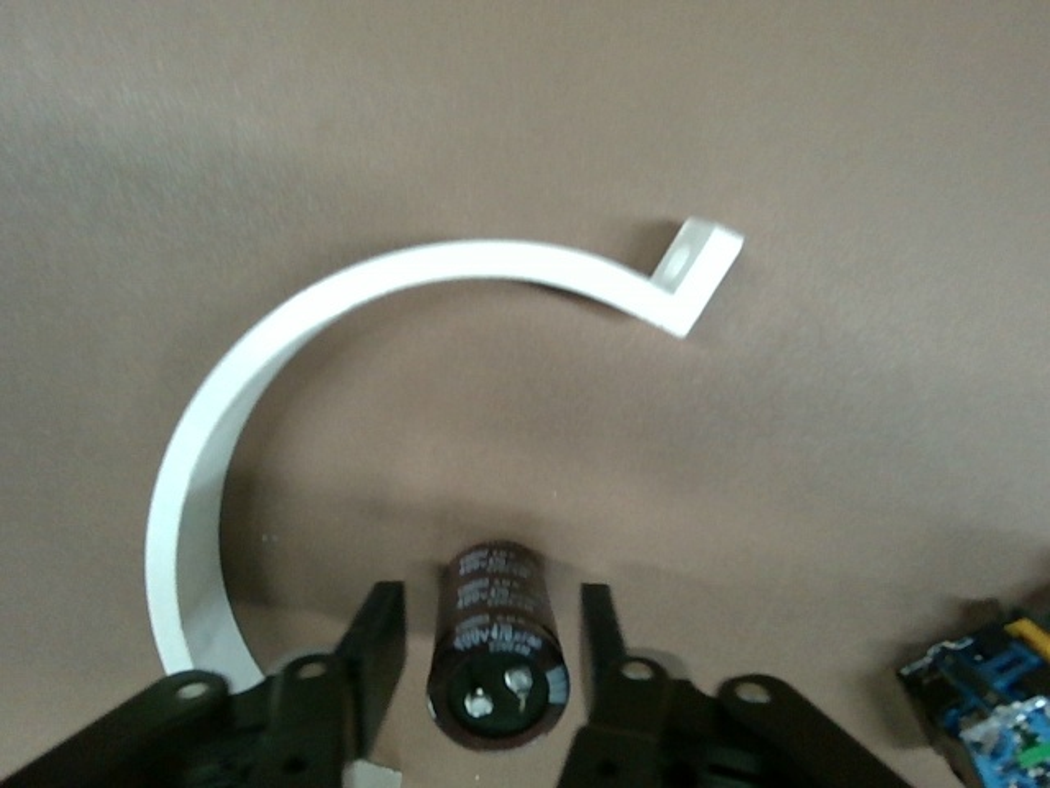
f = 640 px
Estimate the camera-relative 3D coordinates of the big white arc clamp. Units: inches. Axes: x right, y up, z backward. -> [-2.3, 0.2, -5.2]
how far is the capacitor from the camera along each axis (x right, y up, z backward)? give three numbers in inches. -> [-0.2, -1.9, -5.0]
